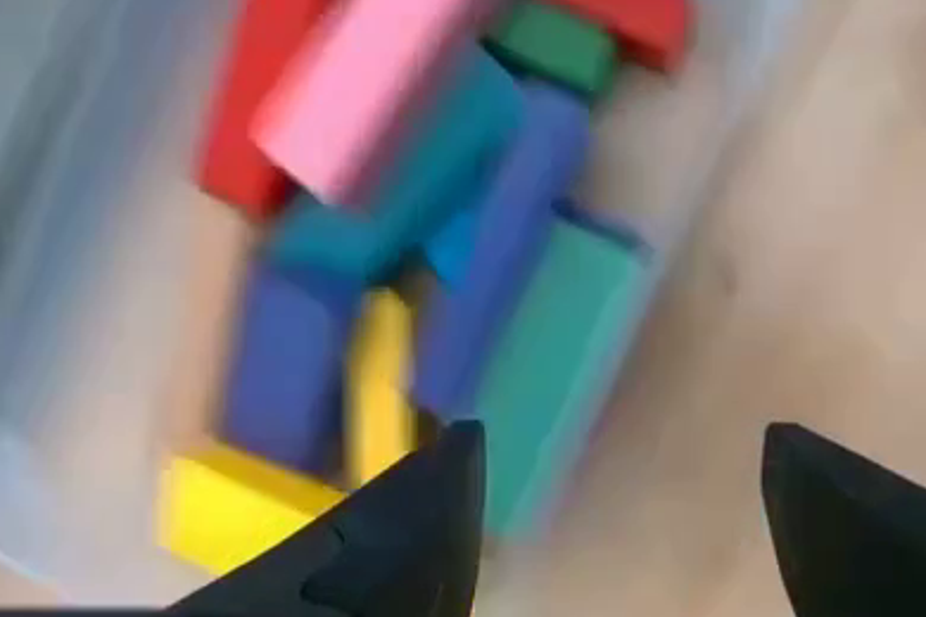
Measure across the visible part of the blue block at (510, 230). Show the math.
Actual size ~ 7.5 cm
Edges: (434, 412), (568, 93)
Size in pixels = sqrt((568 - 434)**2 + (412 - 93)**2) = 346 px
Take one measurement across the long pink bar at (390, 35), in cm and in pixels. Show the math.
Actual size ~ 2.5 cm
Edges: (345, 4), (442, 71)
Size in pixels = sqrt((442 - 345)**2 + (71 - 4)**2) = 118 px
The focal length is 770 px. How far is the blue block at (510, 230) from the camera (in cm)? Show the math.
Depth = focal length * actual size / size in pixels = 770 * 7.5 / 346 = 16.7 cm
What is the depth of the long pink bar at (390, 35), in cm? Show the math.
Depth = focal length * actual size / size in pixels = 770 * 2.5 / 118 = 16.3 cm
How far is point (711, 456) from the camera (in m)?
0.198
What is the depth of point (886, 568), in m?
0.074
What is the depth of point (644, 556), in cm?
20.1
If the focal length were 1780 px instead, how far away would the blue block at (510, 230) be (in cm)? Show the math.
Depth = focal length * actual size / size in pixels = 1780 * 7.5 / 346 = 38.6 cm
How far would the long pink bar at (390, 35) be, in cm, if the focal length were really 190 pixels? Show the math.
Depth = focal length * actual size / size in pixels = 190 * 2.5 / 118 = 4.0 cm
